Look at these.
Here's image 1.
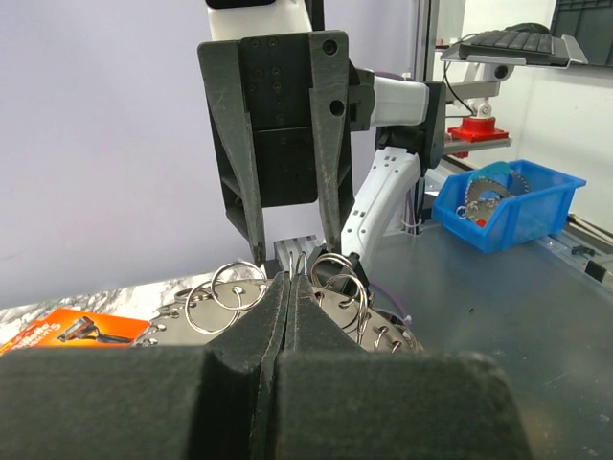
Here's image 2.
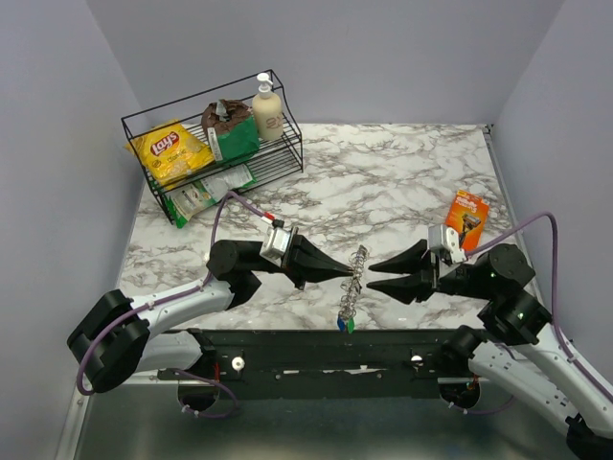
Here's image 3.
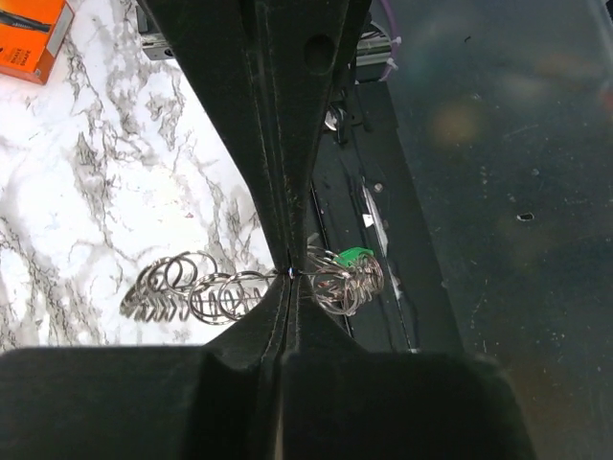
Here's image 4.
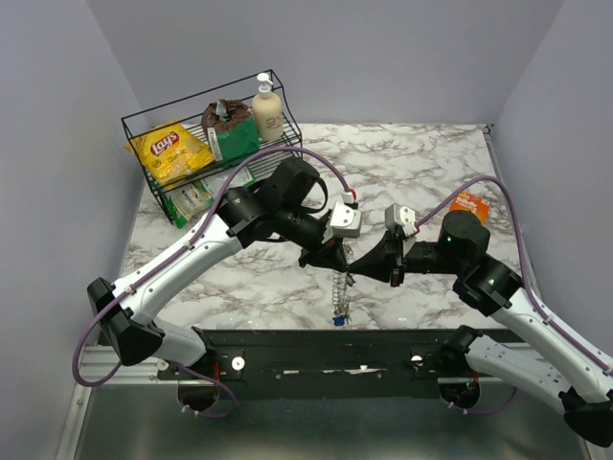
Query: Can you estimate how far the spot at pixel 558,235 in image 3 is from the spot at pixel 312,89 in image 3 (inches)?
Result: 19.7 in
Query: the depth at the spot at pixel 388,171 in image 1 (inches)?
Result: 20.6 in
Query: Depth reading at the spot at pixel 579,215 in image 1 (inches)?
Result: 93.3 in
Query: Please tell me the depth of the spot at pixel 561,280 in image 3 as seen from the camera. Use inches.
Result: 18.4 in
